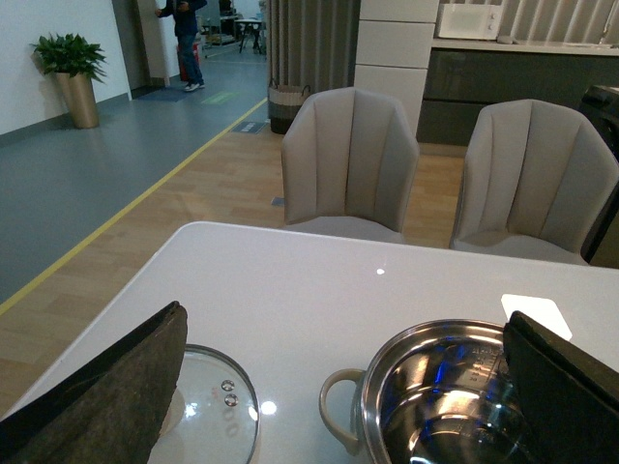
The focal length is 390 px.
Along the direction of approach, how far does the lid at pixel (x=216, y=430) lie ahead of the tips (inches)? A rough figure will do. 8
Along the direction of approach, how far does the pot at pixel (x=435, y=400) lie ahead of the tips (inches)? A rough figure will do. 8
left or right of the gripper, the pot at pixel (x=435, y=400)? right
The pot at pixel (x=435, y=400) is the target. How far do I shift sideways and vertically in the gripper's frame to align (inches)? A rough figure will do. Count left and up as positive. -5, -11
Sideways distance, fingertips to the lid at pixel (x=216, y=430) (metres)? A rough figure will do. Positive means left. 0.12
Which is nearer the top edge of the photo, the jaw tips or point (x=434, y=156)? point (x=434, y=156)
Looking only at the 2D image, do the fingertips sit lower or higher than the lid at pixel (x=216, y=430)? higher
